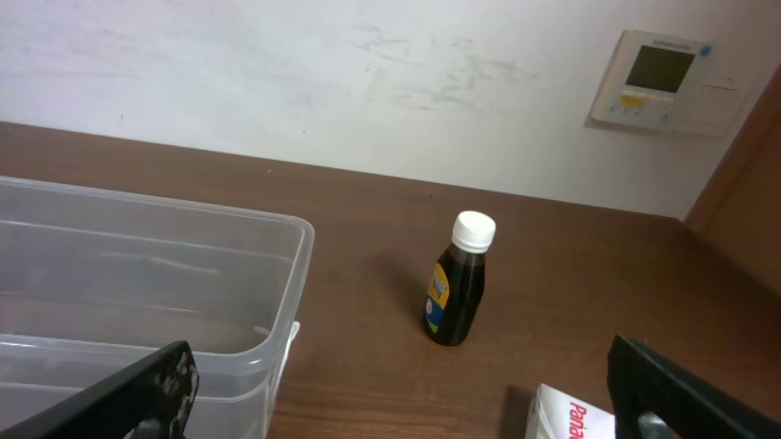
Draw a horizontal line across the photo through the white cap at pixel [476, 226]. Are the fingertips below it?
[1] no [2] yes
[2]
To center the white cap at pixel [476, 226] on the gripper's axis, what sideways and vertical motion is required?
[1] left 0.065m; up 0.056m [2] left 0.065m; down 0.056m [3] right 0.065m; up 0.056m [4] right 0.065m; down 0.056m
[4]
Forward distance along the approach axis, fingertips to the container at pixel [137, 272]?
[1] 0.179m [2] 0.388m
[1]
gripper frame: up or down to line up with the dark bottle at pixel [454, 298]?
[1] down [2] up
[1]
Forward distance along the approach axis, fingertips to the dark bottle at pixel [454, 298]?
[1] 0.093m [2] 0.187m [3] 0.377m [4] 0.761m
[2]
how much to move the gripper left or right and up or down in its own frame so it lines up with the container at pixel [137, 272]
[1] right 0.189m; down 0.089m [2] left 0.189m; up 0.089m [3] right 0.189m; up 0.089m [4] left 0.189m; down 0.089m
[4]
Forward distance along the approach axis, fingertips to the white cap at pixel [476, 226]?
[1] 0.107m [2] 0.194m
[2]
